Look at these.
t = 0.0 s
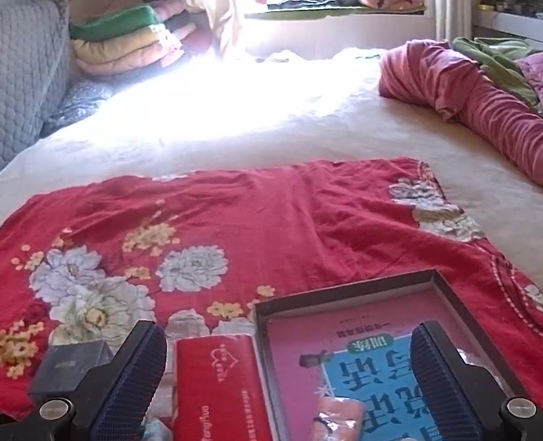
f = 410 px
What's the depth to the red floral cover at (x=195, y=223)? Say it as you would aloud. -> Sixty-eight centimetres
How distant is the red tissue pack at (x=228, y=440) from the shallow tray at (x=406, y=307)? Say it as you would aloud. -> Twenty-eight centimetres
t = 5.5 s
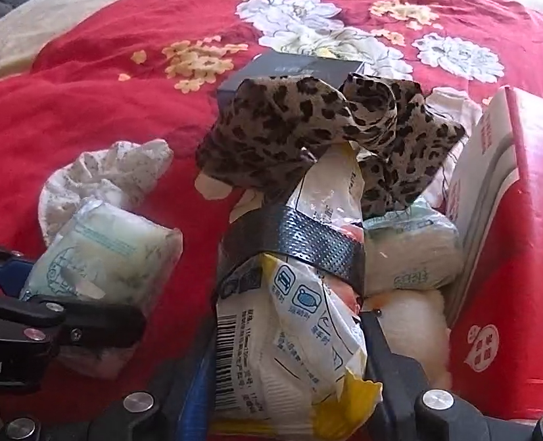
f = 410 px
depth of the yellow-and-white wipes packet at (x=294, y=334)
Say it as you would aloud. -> Ten centimetres
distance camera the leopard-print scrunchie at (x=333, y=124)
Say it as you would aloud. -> Fifteen centimetres
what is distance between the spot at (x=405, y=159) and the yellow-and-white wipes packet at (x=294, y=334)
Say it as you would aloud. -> Nine centimetres
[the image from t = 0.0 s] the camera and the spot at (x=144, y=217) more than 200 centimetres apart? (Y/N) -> N
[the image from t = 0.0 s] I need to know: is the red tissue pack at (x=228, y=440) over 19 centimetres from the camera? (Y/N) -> Y
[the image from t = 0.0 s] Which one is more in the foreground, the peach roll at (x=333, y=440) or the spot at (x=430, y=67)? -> The peach roll at (x=333, y=440)
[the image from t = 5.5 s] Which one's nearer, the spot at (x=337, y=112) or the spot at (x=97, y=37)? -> The spot at (x=337, y=112)
